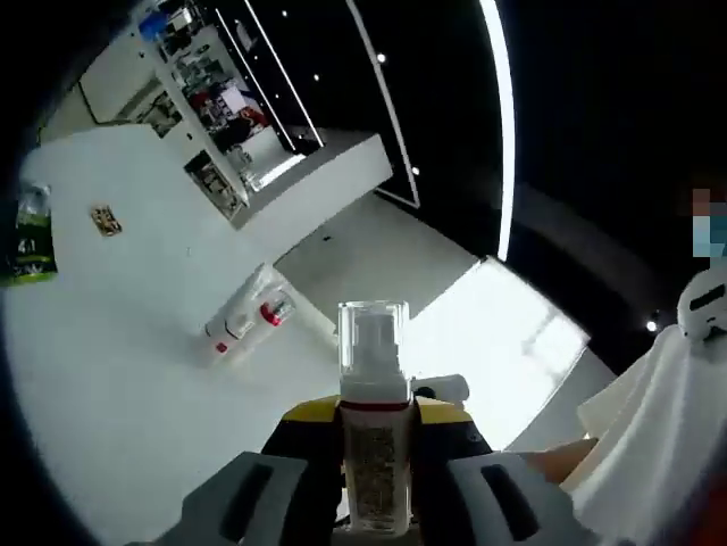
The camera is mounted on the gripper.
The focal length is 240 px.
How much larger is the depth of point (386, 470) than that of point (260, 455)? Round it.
around 1 inch

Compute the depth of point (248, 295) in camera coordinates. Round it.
around 12 inches

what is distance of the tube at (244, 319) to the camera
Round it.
around 12 inches

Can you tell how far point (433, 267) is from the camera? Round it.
around 115 inches

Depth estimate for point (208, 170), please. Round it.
around 107 inches

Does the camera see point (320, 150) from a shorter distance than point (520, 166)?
no

